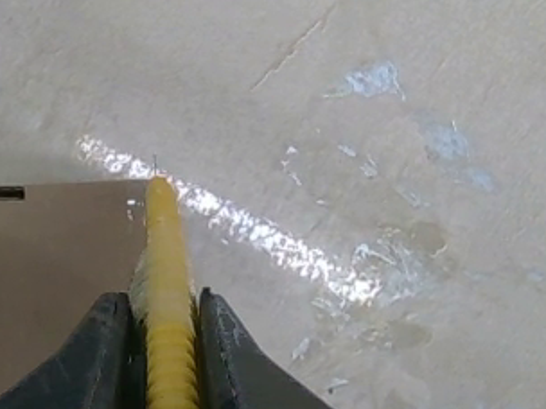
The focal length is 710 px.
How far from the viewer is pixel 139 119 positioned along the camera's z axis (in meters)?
0.257

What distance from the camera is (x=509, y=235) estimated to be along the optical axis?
28.2 cm

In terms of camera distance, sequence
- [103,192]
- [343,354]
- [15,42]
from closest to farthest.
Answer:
[103,192], [15,42], [343,354]

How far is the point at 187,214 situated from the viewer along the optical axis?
260mm

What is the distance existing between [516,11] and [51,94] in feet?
0.584

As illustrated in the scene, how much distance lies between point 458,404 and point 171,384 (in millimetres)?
197

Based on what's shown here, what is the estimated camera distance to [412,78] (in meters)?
0.276

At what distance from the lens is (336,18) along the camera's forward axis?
27.1 centimetres

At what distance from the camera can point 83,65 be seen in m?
0.253

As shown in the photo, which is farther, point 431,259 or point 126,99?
point 431,259

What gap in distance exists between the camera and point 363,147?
0.272 m

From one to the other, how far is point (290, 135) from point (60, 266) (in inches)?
3.89

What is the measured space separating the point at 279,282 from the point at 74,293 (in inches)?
3.13

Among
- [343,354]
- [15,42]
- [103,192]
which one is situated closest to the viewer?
[103,192]

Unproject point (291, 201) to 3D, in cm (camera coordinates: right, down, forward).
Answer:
(0.6, -0.1, 26.7)

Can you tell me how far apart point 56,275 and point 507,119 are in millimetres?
178

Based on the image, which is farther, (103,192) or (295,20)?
(295,20)

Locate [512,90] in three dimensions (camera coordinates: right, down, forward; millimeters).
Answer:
(89, -43, 283)

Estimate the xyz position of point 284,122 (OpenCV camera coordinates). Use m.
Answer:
(0.004, -0.030, 0.267)

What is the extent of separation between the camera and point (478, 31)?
0.281m

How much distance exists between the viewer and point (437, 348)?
0.276m

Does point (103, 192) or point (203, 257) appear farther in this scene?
point (203, 257)

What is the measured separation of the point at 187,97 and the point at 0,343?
0.360 ft
